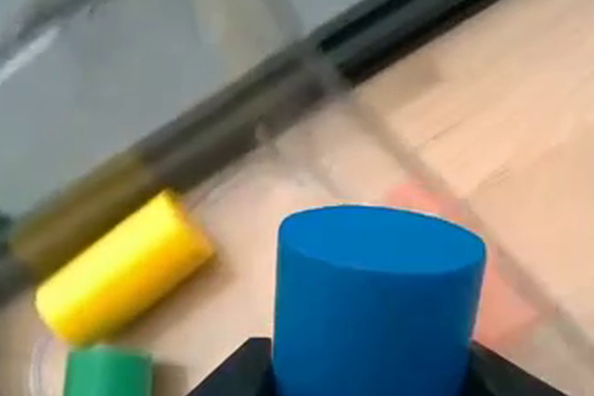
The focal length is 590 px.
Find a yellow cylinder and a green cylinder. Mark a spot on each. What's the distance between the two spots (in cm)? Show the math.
Yellow cylinder: pixel (153, 249), depth ≈ 20.7 cm
Green cylinder: pixel (108, 373), depth ≈ 19.3 cm
Gap across the image ≈ 4.3 cm
Depth gap = 20.7 - 19.3 = 1.4 cm
Distance = sqrt(gap across the image^2 + depth gap^2) = sqrt(4.3^2 + 1.4^2) = 4.5 cm
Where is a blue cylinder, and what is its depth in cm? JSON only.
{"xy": [379, 265], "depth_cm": 7.3}
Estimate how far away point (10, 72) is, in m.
0.28
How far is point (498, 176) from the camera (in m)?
0.21
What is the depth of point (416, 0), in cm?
22.1
